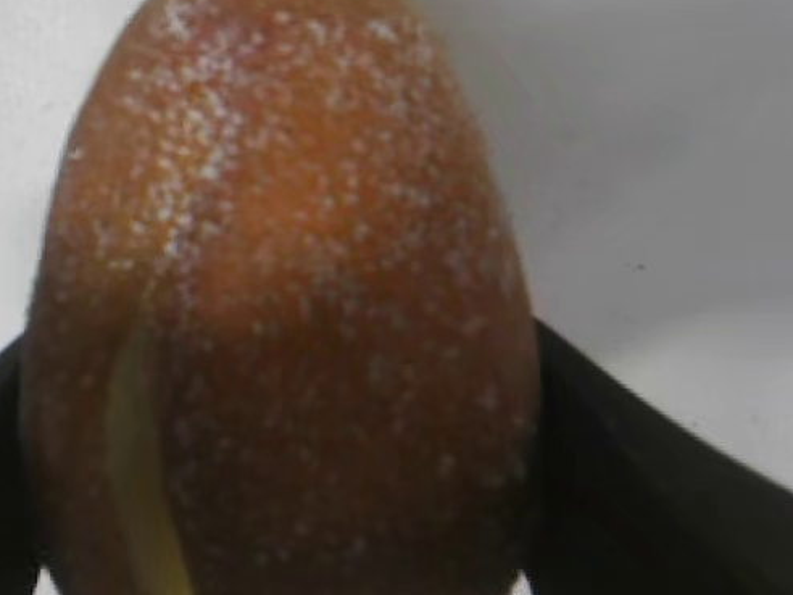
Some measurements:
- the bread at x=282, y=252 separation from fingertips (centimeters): 4.6
